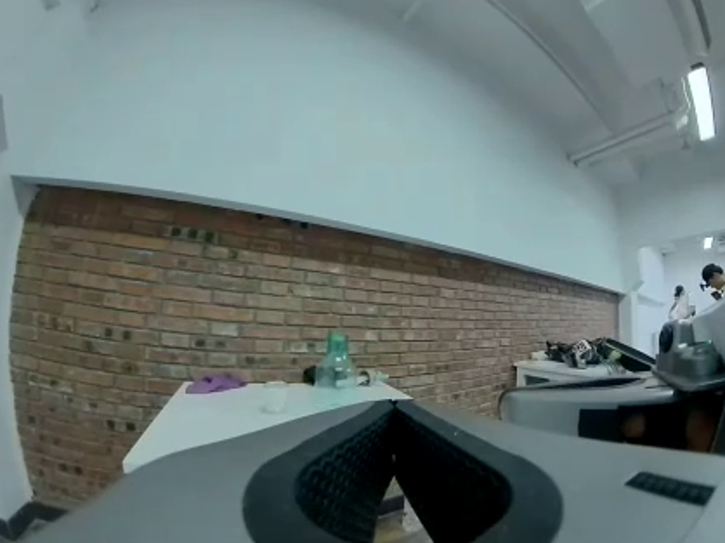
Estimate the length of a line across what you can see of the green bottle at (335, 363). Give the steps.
Physical size ≈ 16.4 cm
Endpoints: (335, 333), (335, 387)
Size in pixels = 387 − 333 = 54 px
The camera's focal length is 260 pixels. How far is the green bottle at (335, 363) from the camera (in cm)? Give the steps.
Distance from the camera = focal length × physical size / size in pixels = 260 × 16.4 / 54 = 79.0 cm
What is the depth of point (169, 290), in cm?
82.0
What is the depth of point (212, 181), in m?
0.821
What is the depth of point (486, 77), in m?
1.853
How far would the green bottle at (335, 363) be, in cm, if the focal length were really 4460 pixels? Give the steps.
Distance from the camera = focal length × physical size / size in pixels = 4460 × 16.4 / 54 = 1354.5 cm
